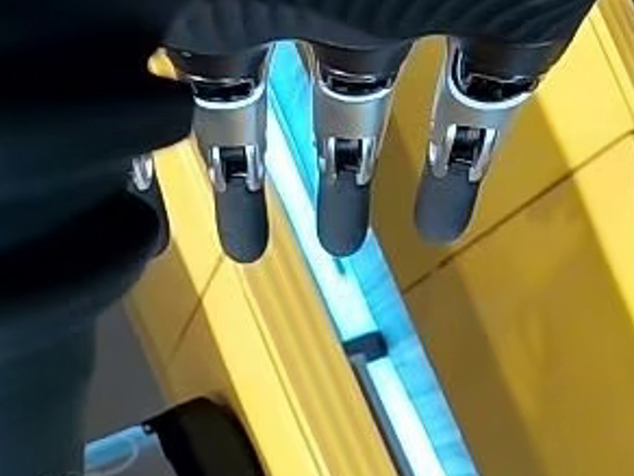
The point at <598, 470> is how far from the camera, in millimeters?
662 mm.

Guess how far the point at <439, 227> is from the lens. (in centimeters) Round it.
Its depth is about 18 cm.

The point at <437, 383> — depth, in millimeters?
I'd say 922 mm.

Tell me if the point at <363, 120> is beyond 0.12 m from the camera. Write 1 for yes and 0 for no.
1

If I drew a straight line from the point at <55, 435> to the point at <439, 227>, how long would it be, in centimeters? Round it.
They're about 13 cm apart.

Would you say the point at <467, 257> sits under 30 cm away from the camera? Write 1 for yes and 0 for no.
0

